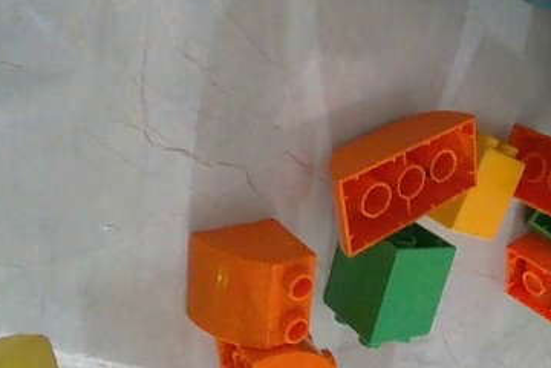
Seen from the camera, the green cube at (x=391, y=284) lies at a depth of 21.5 cm.
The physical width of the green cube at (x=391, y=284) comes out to 4.4 cm.
